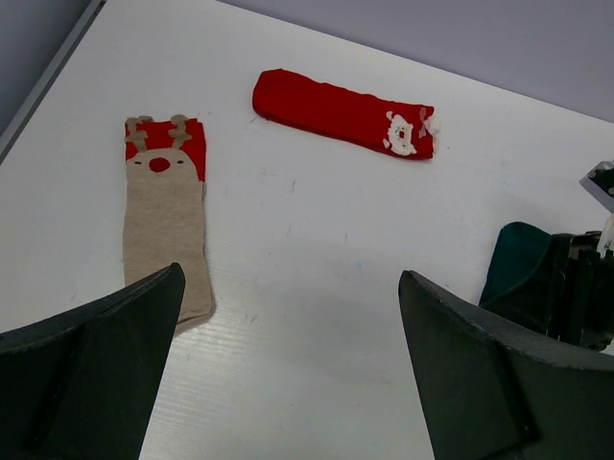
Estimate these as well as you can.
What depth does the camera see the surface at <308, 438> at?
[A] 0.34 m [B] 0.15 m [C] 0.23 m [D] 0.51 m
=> A
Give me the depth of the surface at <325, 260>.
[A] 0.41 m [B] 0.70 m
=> A
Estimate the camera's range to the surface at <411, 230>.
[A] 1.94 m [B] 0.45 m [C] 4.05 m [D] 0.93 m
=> B
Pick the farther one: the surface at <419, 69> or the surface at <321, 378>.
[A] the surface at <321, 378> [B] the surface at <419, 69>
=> B
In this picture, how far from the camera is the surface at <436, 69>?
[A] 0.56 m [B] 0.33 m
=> A
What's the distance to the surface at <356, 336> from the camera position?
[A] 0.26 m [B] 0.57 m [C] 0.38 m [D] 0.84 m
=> C
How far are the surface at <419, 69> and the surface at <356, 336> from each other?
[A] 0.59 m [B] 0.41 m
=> B
